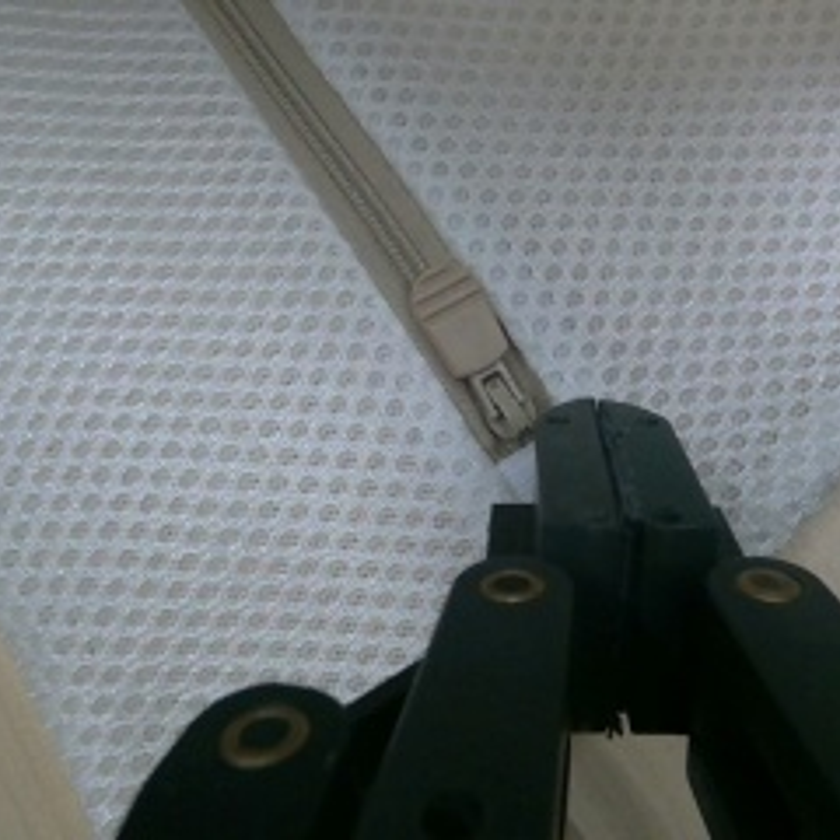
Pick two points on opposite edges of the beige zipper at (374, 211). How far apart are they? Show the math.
Physical size ≈ 1.2 cm
Endpoints: (345, 231), (406, 190)
Apparent size = √((406 - 345)² + (231 - 190)²) = 73 px
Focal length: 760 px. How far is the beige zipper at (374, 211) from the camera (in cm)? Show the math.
Depth = focal length × physical size / apparent size = 760 × 1.2 / 73 = 12.5 cm
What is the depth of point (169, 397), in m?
0.105
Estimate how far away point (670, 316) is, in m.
0.107
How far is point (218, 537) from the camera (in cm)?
10.1
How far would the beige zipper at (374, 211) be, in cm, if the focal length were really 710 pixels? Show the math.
Depth = focal length × physical size / apparent size = 710 × 1.2 / 73 = 11.7 cm
